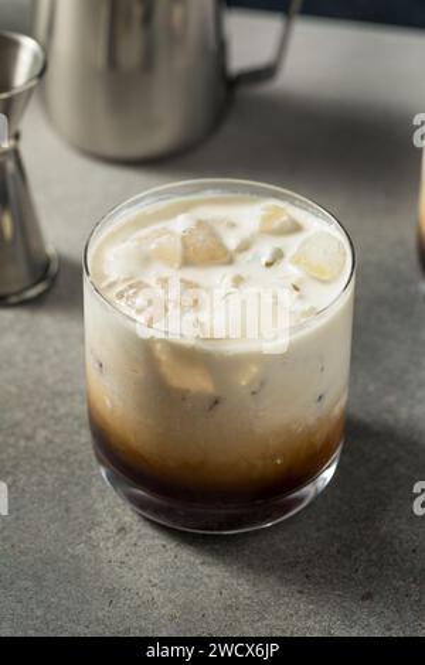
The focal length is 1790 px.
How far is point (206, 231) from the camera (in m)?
0.581
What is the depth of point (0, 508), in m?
0.603
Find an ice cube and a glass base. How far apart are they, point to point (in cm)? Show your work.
Ice cube: pixel (320, 256), depth ~ 57.0 cm
Glass base: pixel (217, 512), depth ~ 58.1 cm
Gap across the image ~ 8.9 cm
Depth gap = 58.1 - 57.0 = 1.1 cm
Distance = sqrt(gap across the image**2 + depth gap**2) = sqrt(8.9**2 + 1.1**2) = 9.0 cm
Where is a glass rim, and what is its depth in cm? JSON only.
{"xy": [204, 187], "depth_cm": 61.0}
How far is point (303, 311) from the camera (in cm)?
55.5
